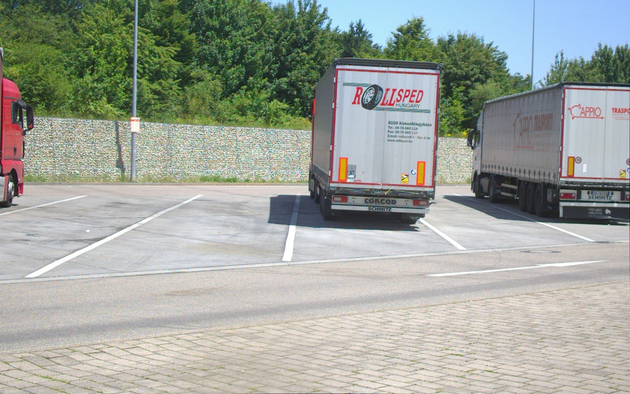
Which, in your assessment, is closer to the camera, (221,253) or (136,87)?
(221,253)

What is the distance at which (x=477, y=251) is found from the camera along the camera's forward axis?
2242cm

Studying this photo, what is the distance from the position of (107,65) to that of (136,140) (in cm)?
506

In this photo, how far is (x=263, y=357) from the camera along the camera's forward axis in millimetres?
8285

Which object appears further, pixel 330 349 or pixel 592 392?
pixel 330 349

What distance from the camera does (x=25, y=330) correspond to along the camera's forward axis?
10.3 meters

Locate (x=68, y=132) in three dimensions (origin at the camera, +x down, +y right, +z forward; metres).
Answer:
(-2.49, -10.08, 46.30)

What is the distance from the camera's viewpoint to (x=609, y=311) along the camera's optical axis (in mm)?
11464

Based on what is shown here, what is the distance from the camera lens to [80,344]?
9346mm

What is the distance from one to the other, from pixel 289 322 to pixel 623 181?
22785mm

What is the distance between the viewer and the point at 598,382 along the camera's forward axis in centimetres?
774

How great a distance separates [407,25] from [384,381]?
64.2 meters

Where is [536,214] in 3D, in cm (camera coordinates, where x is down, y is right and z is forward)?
(67, 709, 3560)

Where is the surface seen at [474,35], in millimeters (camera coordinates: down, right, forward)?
(-10217, 10517, 73307)

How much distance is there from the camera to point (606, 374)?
7.98 metres

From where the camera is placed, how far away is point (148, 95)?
52.1 meters

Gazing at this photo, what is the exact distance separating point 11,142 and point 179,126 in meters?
21.9

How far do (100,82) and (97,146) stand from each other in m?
4.08

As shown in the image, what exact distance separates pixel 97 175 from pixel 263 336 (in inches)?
1520

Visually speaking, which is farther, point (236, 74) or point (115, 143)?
point (236, 74)

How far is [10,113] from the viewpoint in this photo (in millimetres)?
28182

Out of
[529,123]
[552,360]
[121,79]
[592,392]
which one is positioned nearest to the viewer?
[592,392]

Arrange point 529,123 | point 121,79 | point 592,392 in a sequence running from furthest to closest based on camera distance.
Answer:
point 121,79 > point 529,123 > point 592,392
